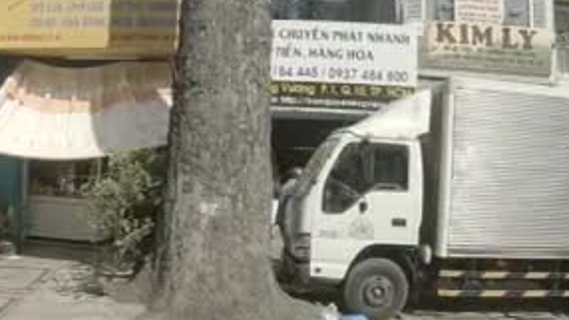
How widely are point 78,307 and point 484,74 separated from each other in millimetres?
11143

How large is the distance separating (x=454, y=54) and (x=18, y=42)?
30.3 ft

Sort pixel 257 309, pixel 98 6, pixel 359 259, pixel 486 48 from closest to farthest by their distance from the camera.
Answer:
pixel 257 309 → pixel 359 259 → pixel 98 6 → pixel 486 48

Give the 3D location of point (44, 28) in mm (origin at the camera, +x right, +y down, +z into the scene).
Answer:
(-3830, -2101, 11253)

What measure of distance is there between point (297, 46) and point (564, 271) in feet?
20.1

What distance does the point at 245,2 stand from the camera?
23.8ft

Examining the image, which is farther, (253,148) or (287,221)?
(287,221)

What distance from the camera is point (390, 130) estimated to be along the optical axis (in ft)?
28.3

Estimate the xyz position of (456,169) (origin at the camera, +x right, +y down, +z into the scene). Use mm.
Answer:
(1858, 112, 8220)

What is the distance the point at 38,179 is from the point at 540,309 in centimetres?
851

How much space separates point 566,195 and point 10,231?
8.29m

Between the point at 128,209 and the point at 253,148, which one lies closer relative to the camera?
the point at 253,148

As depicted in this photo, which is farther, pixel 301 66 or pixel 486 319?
pixel 301 66

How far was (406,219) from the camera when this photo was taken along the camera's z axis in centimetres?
846

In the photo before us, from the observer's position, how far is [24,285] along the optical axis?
9.26 metres

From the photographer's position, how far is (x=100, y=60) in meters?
11.7

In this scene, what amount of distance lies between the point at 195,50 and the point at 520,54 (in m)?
11.0

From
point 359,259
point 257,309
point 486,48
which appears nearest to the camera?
point 257,309

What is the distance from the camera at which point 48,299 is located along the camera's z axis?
8369 mm

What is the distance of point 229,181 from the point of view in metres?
7.07

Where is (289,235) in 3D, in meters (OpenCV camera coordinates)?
(0.05, 0.92, 8.84)

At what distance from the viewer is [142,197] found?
8763 mm

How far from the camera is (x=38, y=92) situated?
443 inches
